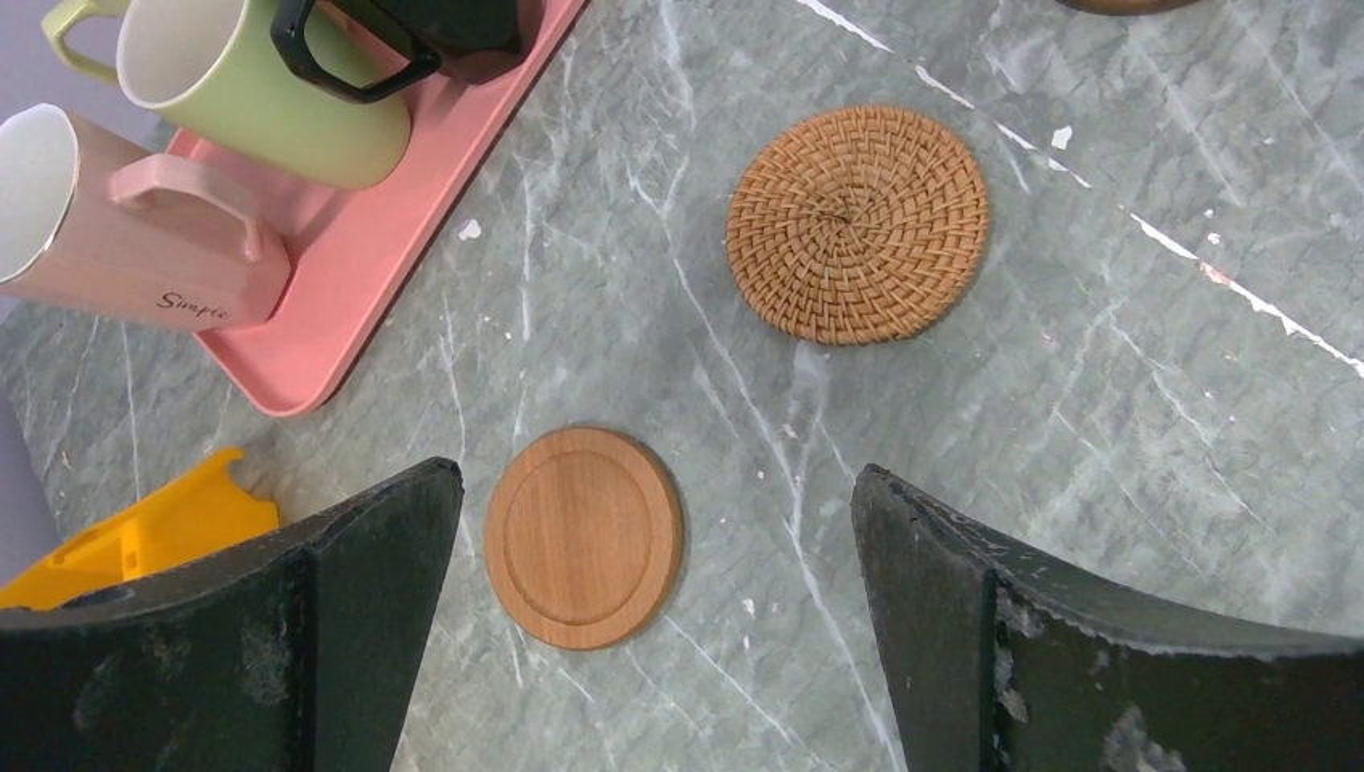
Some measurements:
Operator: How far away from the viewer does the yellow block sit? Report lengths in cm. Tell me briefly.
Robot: I'd estimate 31.1 cm.
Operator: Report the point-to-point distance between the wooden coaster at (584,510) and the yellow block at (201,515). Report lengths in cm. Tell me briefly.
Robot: 18.0 cm
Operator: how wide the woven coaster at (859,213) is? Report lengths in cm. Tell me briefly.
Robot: The woven coaster at (859,213): about 9.8 cm.
